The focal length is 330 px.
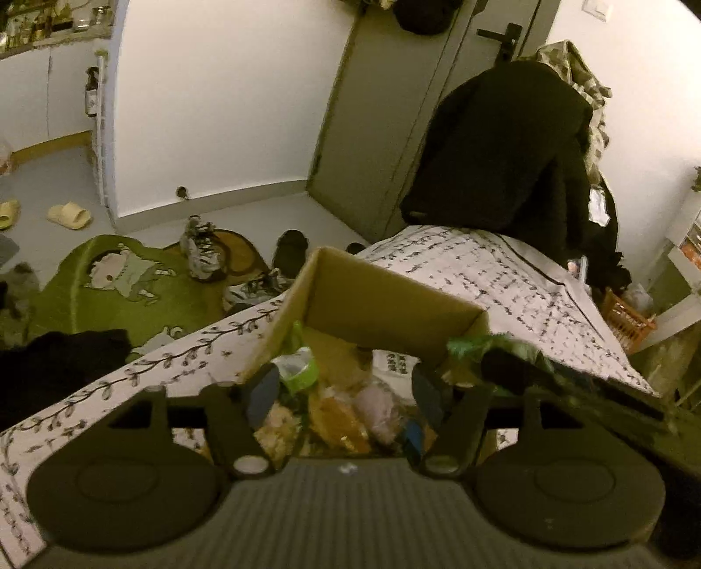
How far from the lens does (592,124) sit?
1.507 ft

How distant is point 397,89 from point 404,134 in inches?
7.45

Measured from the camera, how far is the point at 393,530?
4.2 cm

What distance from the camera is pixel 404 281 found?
0.265 meters

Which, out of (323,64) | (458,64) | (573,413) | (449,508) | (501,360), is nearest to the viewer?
(449,508)

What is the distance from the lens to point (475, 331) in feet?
0.855

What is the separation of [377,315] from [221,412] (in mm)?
220

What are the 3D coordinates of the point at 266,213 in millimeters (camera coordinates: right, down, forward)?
(-345, -340, 1349)

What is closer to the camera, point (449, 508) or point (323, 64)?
point (449, 508)

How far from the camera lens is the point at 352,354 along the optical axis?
30.8cm

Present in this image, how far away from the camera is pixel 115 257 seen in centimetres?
89.4

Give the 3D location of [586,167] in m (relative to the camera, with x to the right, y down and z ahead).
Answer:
(0.467, -0.242, 0.473)

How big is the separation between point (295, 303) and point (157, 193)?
1098 millimetres

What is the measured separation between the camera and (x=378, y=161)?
125.2 cm

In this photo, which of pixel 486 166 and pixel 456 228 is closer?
pixel 486 166

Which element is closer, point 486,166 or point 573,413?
point 573,413

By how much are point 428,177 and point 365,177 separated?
785 millimetres

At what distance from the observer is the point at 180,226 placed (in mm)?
1110

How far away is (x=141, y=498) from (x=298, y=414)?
156 mm

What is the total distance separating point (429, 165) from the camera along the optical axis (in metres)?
0.590

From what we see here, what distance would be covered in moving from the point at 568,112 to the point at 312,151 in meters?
1.252

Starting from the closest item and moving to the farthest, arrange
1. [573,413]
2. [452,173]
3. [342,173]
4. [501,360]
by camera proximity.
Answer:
[573,413] → [501,360] → [452,173] → [342,173]

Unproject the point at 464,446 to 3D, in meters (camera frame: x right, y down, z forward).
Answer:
(0.027, 0.035, 0.064)
